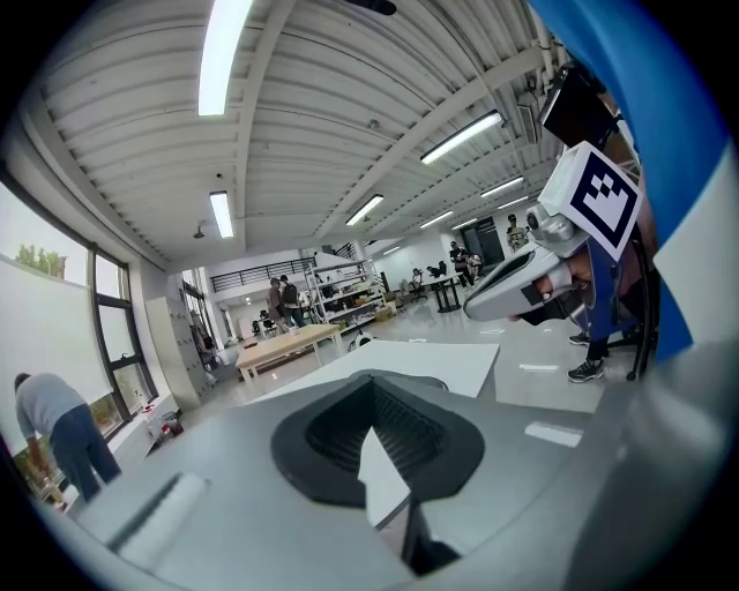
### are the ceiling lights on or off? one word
On

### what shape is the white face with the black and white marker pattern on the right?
Roughly square

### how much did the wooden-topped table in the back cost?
Can't tell from a photo

### between the table near (439,360) and point (289,229) which is further from camera
Point (289,229).

